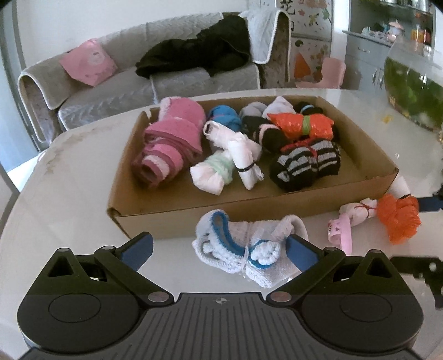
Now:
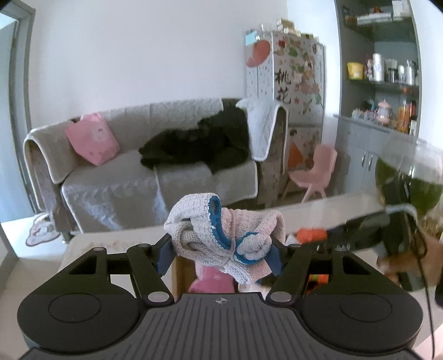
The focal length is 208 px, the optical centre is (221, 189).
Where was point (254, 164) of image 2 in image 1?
[256, 68]
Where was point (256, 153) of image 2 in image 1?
[257, 56]
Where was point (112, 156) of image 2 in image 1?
[109, 76]
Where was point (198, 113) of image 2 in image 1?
[198, 26]
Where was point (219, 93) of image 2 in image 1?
[219, 9]
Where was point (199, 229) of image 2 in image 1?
moved
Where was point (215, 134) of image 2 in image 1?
[214, 40]
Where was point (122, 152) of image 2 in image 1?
[120, 70]
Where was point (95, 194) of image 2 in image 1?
[91, 110]
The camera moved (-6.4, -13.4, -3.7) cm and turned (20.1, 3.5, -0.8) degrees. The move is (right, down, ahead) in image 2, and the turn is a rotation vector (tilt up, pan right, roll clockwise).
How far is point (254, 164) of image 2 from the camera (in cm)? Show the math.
Same point in image 1: (256, 68)
Lens distortion: too large to triangulate
Estimated depth ≈ 119.6 cm
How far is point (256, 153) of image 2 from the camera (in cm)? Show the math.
Same point in image 1: (257, 56)
Lens distortion: too large to triangulate
Estimated depth ≈ 118.3 cm
